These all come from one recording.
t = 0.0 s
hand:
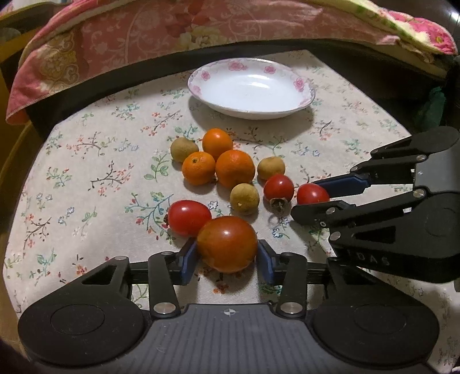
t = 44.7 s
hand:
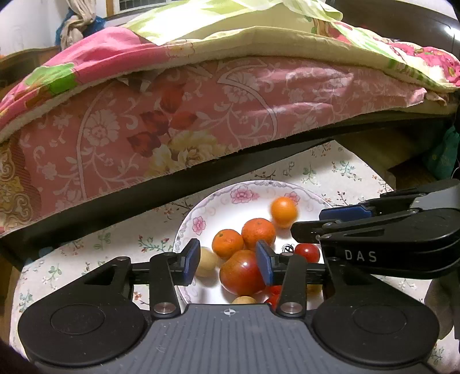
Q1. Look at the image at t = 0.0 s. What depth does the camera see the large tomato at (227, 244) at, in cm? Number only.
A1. 13.2

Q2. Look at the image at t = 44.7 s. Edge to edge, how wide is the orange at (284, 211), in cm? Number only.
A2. 3.0

